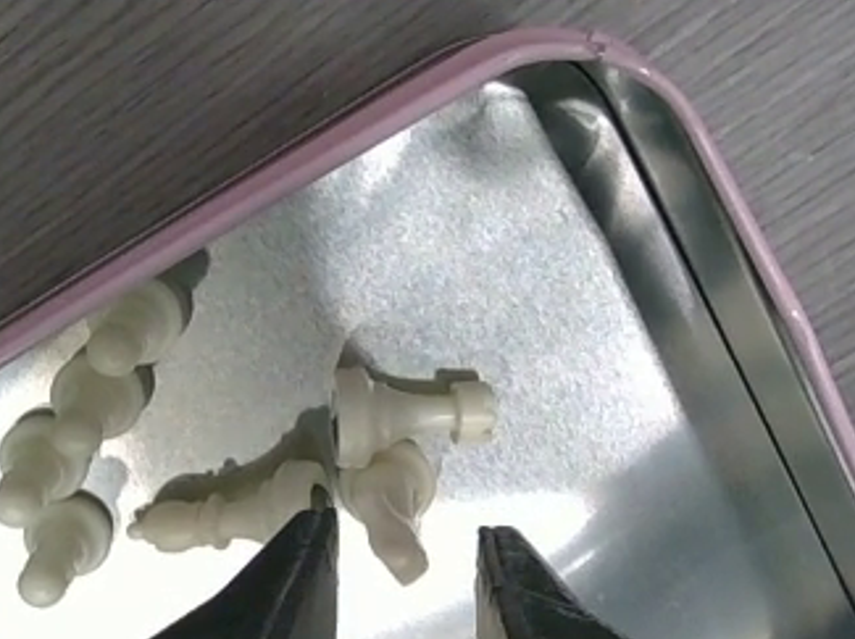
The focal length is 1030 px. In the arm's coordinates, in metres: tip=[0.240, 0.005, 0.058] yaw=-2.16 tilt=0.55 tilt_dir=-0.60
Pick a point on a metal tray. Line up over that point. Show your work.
Metal tray: at (527, 219)
Where the gripper would land: (404, 479)
Error right in the image ≈ 0.020 m
Error up in the image ≈ 0.041 m
Image right, in the arm's axes = (cos(yaw), sin(yaw)) = (cos(-2.16), sin(-2.16)) = (-0.556, -0.831)
Image up, in the arm's axes = (-sin(yaw), cos(yaw)) = (0.831, -0.556)
Move = error right · image right + error up · image up = 0.020 · (-0.556, -0.831) + 0.041 · (0.831, -0.556) = (0.023, -0.039) m
New position = tip + move = (0.240, 0.005) + (0.023, -0.039) = (0.263, -0.034) m
Length of the move = √(0.023² + (-0.039)²) = 0.045 m
Already lined up (within 0.02 m)? 0.045 ≥ 0.02, so no
